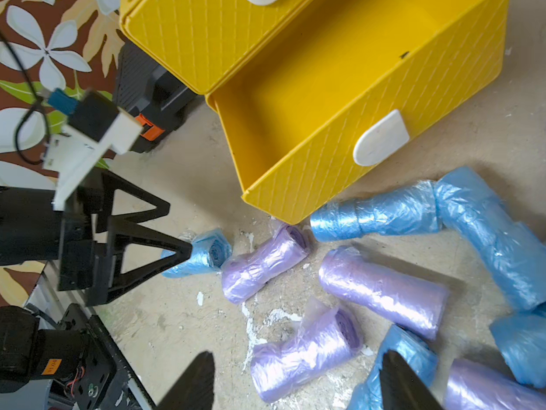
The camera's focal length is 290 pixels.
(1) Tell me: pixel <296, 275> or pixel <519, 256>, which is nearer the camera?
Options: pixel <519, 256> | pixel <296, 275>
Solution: pixel <519, 256>
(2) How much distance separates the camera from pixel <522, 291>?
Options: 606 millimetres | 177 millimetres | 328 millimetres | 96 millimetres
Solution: 177 millimetres
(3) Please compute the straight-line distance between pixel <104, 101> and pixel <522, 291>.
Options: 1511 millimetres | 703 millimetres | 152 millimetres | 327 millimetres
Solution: 327 millimetres
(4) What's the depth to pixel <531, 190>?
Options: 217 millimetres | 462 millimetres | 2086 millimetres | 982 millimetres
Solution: 217 millimetres
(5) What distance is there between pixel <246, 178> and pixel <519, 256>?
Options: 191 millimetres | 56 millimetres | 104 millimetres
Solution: 191 millimetres
